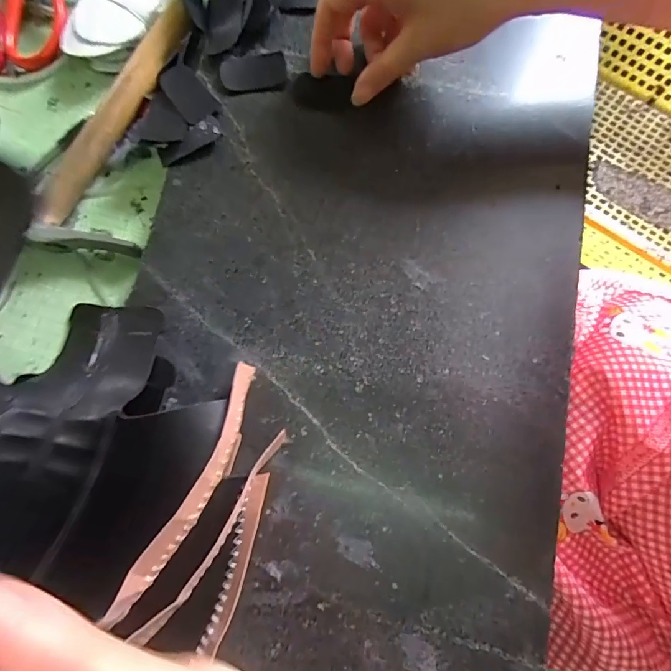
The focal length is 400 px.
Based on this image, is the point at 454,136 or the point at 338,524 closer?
the point at 338,524

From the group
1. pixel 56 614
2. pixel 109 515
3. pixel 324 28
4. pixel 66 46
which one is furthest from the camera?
pixel 66 46

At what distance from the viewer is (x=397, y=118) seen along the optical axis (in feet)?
0.970

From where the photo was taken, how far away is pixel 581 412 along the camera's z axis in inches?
12.36

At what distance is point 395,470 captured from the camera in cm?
25.1

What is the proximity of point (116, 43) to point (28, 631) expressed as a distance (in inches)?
15.30

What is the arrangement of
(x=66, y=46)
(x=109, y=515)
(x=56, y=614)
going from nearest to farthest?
1. (x=56, y=614)
2. (x=109, y=515)
3. (x=66, y=46)

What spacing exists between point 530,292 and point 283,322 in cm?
16.7

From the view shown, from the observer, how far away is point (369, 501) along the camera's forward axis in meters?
0.249

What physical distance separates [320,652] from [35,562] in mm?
160

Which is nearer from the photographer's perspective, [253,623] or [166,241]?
[253,623]

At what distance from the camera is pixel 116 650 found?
100mm

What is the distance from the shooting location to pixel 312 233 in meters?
0.283

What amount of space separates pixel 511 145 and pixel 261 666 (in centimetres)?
37.6

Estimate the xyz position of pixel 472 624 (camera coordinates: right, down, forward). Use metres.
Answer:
(0.079, 0.167, 0.234)

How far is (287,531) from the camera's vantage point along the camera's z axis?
9.70 inches

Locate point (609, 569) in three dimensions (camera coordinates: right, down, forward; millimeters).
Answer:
(218, 187, 322)

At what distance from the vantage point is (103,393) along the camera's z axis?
0.249 meters

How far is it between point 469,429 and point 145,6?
0.409m

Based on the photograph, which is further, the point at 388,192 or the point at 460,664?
the point at 388,192

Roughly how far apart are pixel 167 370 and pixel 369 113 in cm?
23.1

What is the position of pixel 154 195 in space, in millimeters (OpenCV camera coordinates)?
(-143, -111, 319)

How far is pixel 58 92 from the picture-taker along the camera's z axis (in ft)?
1.104
